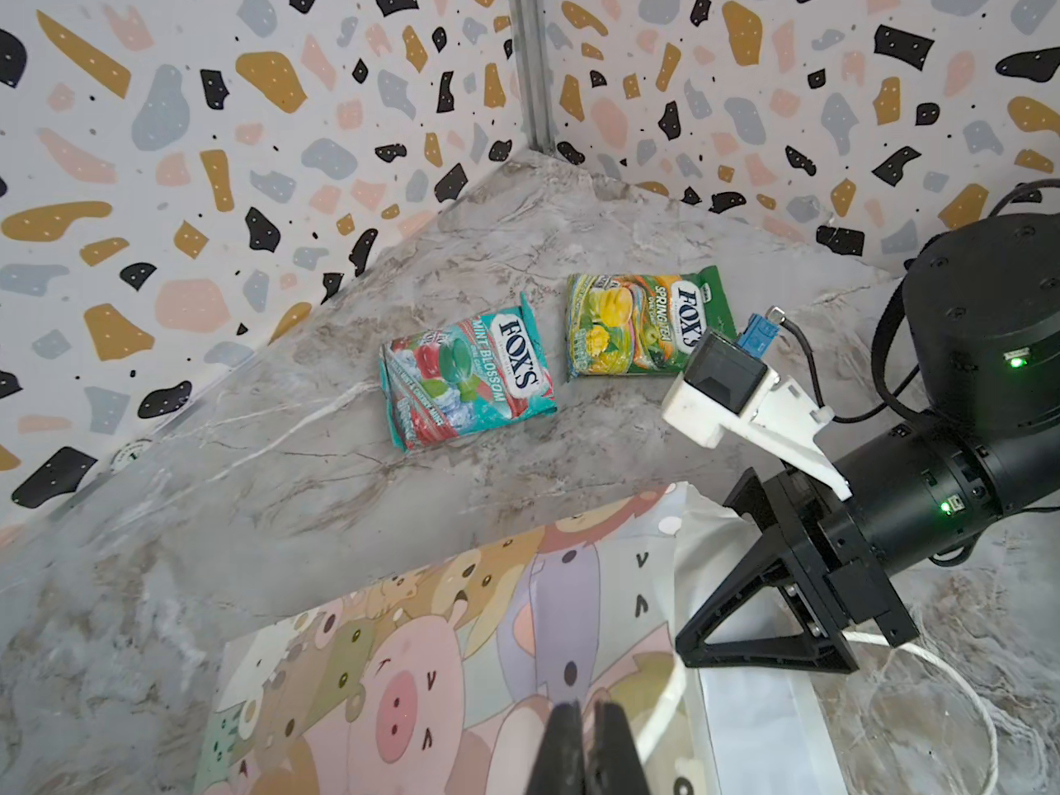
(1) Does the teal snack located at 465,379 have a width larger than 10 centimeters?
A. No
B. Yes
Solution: B. Yes
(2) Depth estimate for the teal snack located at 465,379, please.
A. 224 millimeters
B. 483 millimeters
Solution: B. 483 millimeters
